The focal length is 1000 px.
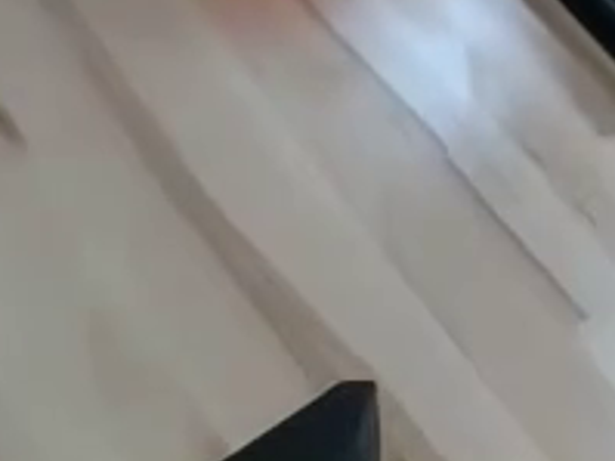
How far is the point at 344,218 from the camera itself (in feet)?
1.202

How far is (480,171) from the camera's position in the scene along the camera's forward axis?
15.78 inches

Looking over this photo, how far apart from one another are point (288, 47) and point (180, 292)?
13.1cm

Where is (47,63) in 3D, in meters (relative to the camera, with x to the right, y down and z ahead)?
(-0.087, -0.058, 0.377)

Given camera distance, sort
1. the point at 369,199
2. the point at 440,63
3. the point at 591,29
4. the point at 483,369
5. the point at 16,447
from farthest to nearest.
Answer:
1. the point at 591,29
2. the point at 440,63
3. the point at 369,199
4. the point at 483,369
5. the point at 16,447

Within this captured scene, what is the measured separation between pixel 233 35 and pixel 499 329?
159mm

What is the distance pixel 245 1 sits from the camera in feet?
1.405

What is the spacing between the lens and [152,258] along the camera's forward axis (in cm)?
33.5

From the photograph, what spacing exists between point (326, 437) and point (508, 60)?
0.384 metres

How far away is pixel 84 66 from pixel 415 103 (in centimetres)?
12.6

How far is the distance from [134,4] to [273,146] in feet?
0.269

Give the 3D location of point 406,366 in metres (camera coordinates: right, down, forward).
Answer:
(0.033, 0.045, 0.332)

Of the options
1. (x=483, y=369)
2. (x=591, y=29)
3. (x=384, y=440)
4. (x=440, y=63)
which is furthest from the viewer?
(x=591, y=29)

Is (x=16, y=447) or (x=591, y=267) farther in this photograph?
(x=591, y=267)

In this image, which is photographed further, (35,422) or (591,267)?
(591,267)

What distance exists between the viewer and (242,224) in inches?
13.91

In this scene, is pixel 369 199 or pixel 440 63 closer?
pixel 369 199

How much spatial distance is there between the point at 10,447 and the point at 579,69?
30.3cm

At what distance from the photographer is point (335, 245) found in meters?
0.357

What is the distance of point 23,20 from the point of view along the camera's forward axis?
38.7 cm

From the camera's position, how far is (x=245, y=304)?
33.2cm

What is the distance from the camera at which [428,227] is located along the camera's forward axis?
374mm

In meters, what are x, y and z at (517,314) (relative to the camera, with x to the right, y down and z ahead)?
(0.076, 0.030, 0.359)
